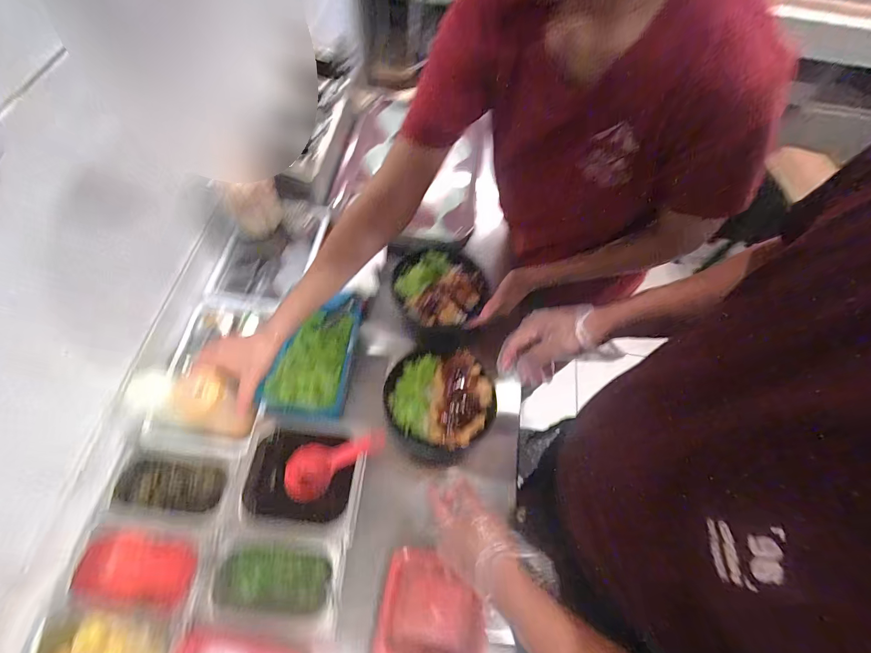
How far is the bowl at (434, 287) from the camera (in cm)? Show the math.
Edges: (391, 287), (489, 287)
True size ≈ 18.7 cm
Size in the image = 489 − 391 = 98 px
Focal length ≈ 400 px
Distance from the camera = focal length × true size / size in the image = 400 × 18.7 / 98 = 76.3 cm
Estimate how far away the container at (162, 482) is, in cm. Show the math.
Edges: (115, 479), (224, 492)
True size ≈ 15.8 cm
Size in the image = √((224 − 115)² + (492 − 479)²) = 110 px
Distance from the camera = focal length × true size / size in the image = 400 × 15.8 / 110 = 57.5 cm
